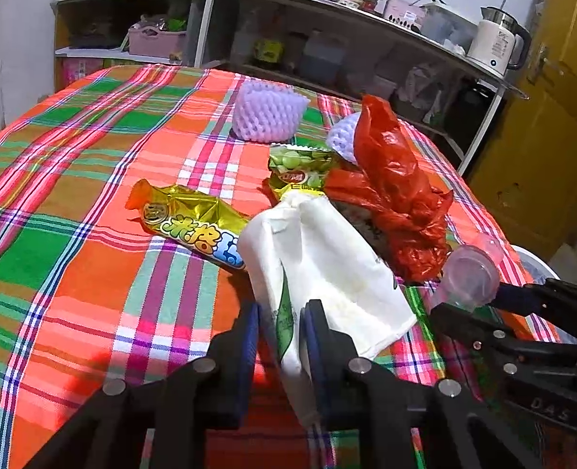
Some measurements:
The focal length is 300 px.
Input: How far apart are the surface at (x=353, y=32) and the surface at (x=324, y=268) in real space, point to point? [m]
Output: 1.252
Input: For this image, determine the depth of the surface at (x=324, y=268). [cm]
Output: 13.0
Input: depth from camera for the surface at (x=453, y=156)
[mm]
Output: 1024
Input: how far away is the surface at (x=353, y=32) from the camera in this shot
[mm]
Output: 1008
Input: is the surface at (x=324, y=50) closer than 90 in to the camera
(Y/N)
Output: Y.
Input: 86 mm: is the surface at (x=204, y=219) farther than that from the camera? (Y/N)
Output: Y.
